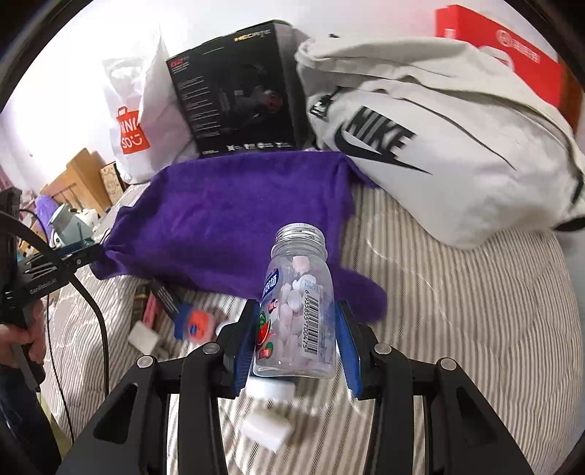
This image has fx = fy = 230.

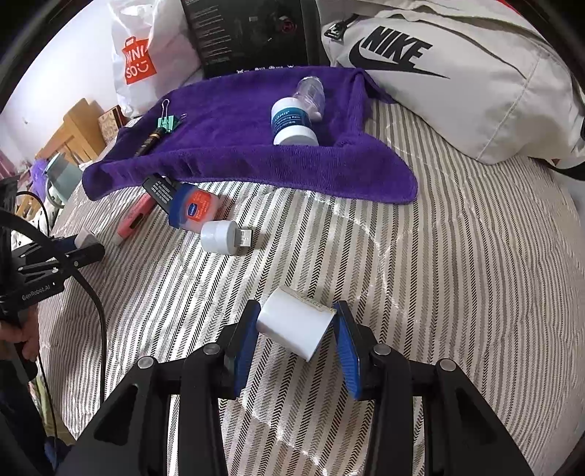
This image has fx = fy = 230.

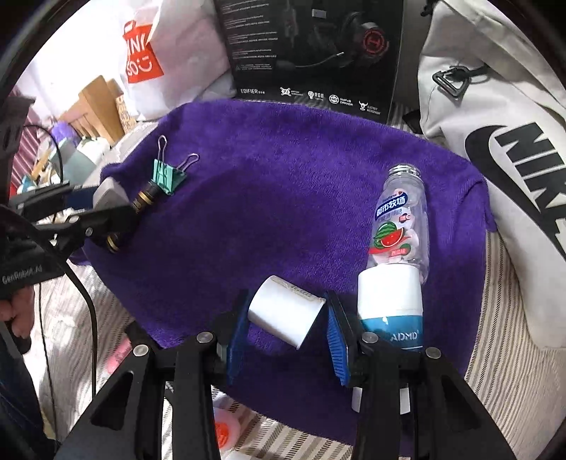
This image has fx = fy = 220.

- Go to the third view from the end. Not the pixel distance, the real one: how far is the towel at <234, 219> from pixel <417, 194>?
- Approximately 8.6 in.
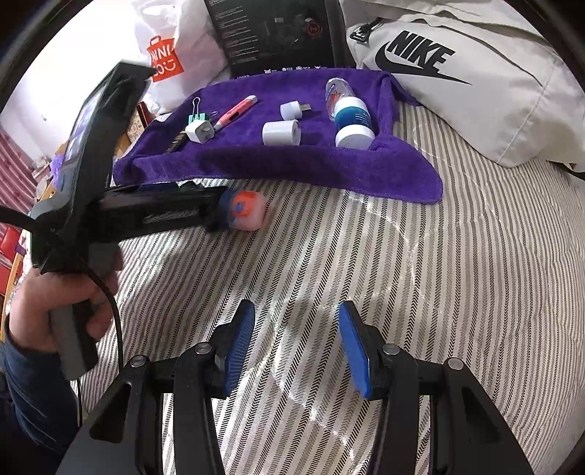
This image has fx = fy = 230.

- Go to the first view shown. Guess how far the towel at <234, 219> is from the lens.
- The towel at <234, 219> sits about 10.9 in away.
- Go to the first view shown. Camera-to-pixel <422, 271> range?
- About 7.8 in.
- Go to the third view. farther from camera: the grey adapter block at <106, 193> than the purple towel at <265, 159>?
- no
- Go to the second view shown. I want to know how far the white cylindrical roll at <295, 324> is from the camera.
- 3.9 in, roughly.
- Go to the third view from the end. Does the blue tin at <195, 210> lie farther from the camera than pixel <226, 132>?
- no
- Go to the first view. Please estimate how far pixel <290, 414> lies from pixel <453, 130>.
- approx 10.7 in
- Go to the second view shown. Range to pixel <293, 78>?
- Maybe 9.8 in.
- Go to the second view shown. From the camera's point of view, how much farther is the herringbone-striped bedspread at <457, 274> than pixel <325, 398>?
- 0.9 in.
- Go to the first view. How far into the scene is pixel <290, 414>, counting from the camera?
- Depth: 5.5 in.
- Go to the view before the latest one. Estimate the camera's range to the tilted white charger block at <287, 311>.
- Somewhere near 3.9 in.
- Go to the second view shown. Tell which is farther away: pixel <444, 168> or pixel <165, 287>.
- It would be pixel <444, 168>.
